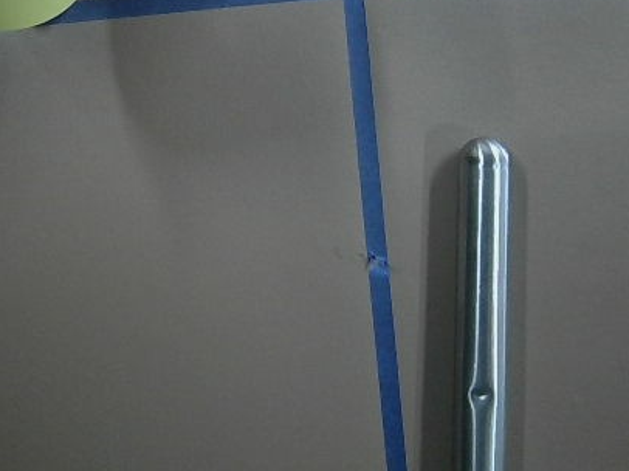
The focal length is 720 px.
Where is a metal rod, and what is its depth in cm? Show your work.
Location: (482, 234)
Edges: (459, 323), (506, 324)
Apparent size = √((506 - 459)² + (324 - 323)²) = 47 px
Actual size ≈ 2.1 cm
Depth = focal length × actual size / apparent size = 720 × 2.1 / 47 = 32.2 cm
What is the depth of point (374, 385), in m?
0.352
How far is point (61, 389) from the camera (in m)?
0.348
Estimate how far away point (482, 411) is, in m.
0.334
